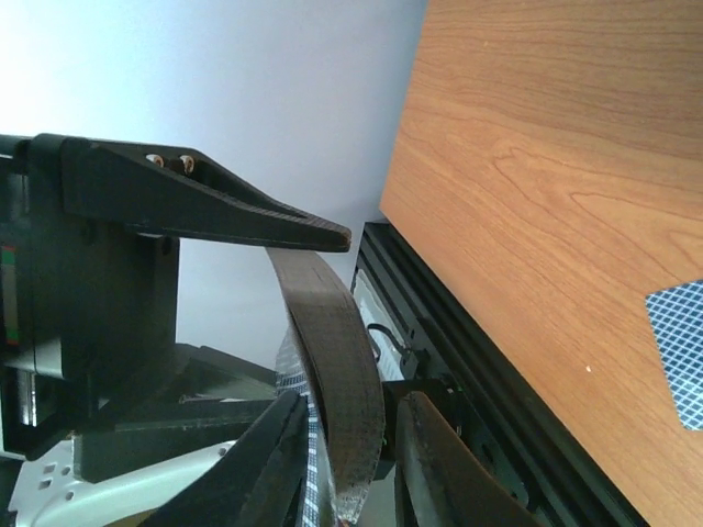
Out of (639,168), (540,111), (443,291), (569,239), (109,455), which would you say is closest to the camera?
(109,455)

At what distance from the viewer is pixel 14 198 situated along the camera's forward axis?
0.386ft

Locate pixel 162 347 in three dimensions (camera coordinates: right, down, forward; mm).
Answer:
(-77, 34, 173)

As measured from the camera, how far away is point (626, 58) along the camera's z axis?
0.226 m

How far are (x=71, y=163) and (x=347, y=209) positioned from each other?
1.584 ft

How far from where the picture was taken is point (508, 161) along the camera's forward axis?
1.030ft

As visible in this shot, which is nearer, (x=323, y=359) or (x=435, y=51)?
(x=323, y=359)

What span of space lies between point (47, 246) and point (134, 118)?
41.1 cm

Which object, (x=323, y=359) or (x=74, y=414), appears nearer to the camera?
(x=323, y=359)

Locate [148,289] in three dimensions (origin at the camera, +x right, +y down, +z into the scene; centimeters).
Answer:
(-7.6, 1.0, 15.9)

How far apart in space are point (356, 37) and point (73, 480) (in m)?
0.488

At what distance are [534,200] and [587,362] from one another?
0.358 feet

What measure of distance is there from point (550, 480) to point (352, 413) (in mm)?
240

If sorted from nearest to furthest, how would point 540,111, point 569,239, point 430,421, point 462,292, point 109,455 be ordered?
point 430,421
point 109,455
point 569,239
point 540,111
point 462,292

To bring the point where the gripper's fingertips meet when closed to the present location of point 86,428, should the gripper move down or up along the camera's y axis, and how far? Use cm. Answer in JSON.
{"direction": "down", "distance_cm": 1.8}

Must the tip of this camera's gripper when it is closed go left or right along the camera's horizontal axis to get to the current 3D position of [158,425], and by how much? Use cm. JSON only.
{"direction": "left", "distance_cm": 6.3}

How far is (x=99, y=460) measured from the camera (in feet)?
0.439

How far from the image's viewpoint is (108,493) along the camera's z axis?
294 mm

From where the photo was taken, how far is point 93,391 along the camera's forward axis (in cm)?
13.7

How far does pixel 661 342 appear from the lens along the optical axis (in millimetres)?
202

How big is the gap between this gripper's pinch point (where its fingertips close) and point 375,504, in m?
0.501

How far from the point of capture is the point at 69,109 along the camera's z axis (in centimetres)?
44.6

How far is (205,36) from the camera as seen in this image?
445 mm

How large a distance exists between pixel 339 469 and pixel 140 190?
0.088 m

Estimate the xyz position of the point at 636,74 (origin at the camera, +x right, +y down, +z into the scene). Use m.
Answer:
(0.147, -0.098, 0.220)

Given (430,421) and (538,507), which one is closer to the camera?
(430,421)

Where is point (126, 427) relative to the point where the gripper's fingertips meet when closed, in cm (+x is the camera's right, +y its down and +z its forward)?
(-7.2, 1.8, 3.9)
